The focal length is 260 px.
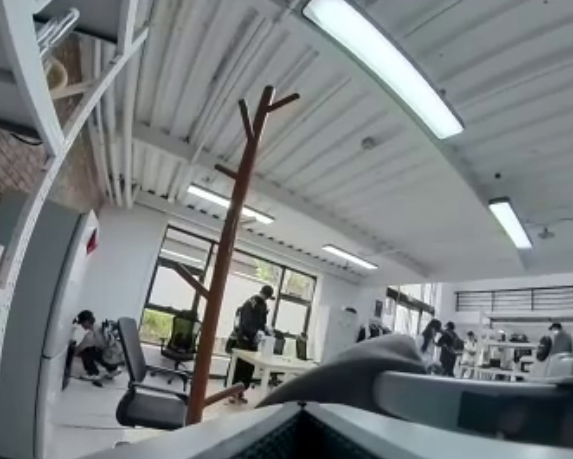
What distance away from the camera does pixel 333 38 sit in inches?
54.36

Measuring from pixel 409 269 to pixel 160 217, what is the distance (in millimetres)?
4333

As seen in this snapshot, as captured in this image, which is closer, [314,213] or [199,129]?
[199,129]

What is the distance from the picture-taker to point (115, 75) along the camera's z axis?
766mm

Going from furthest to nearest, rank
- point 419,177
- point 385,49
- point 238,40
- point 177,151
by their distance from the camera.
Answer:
point 177,151 > point 419,177 > point 238,40 > point 385,49

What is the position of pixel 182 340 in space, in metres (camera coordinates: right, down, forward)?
(-1.723, 1.760, 3.853)

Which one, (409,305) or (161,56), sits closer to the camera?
(161,56)

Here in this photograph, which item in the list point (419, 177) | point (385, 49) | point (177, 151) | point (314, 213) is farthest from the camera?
point (314, 213)

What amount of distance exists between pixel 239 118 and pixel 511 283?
479.0 centimetres

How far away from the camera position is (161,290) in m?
4.10

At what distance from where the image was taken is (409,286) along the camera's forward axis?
4259mm

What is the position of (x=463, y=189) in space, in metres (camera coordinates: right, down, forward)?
(1.754, -0.456, 2.344)

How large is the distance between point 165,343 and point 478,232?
16.431 ft

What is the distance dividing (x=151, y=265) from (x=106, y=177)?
1.54 meters

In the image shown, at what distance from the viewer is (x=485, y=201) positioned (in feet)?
7.76

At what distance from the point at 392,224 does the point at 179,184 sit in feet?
10.28

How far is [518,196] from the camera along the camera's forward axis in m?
2.29

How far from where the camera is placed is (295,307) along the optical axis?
432.9 cm

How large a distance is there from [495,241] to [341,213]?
90.34 inches

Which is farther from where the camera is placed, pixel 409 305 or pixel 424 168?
pixel 409 305

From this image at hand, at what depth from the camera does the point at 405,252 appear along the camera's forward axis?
14.097 ft

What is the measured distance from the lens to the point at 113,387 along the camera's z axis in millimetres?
2358

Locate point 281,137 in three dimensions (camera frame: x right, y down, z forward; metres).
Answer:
(-0.054, -0.920, 2.610)
